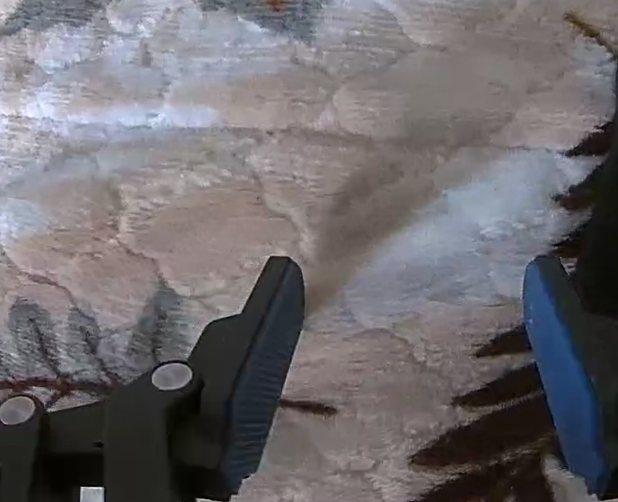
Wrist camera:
Which is the closer of the two, point 556,301 or point 532,224? Point 556,301
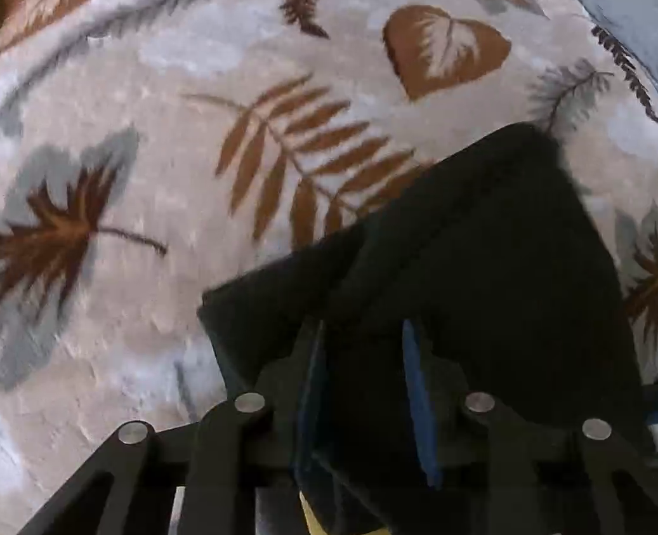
Which is the closer of the two, point 167,320 or point 637,101? Point 167,320
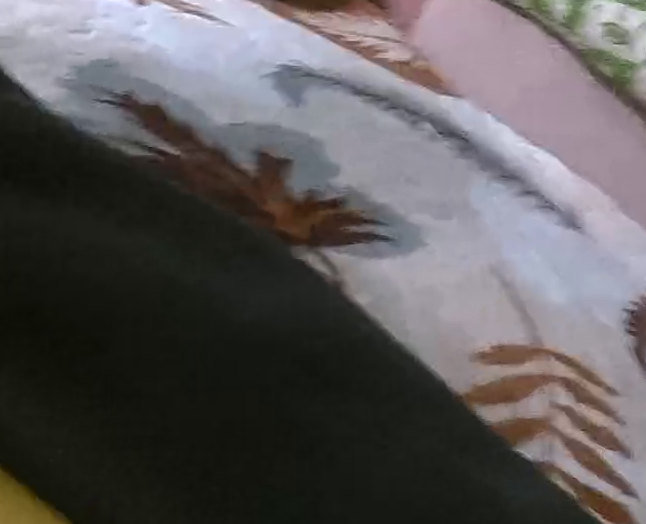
Which is the closer of the two, point 174,172 or point 576,331? Point 174,172
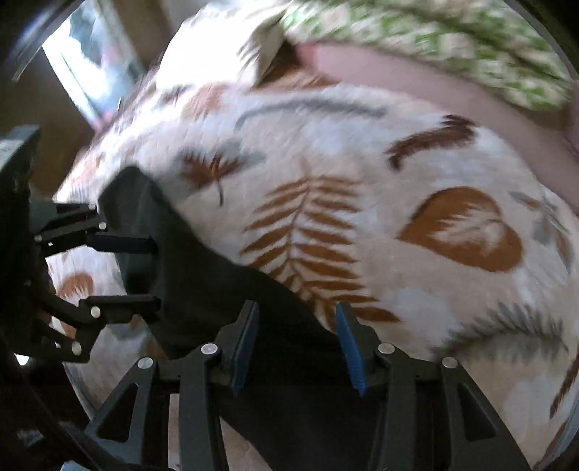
Which is the closer of the two, point 146,203 or point 290,406? Point 290,406
